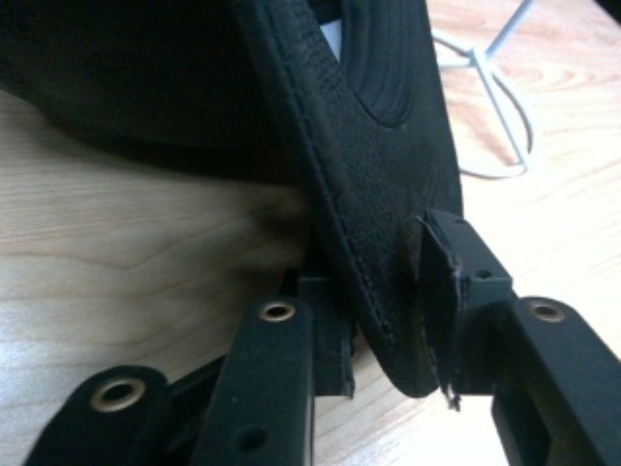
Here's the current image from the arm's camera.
> Taking pixel (453, 253) as the reference, how far behind it is pixel (414, 432) in depth (cm)? Leave out the unit.
5.3
> Taking pixel (544, 309) as the reference, how far behind it is pixel (439, 400) in depth (cm)? Leave out the unit.
7.4
> Taking pixel (189, 389) as the reference, how far behind it is pixel (88, 344) in depth (cm)? Leave out the unit.
5.5
> i need the depth for pixel (303, 133)
In cm, please. Leave out the unit.
6.3
